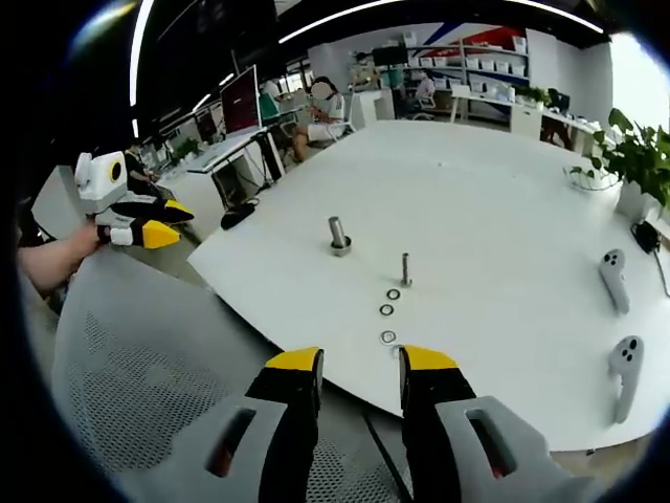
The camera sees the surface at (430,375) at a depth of 3 in.
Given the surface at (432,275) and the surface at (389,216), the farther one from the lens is the surface at (389,216).
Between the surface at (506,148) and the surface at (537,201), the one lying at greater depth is the surface at (506,148).
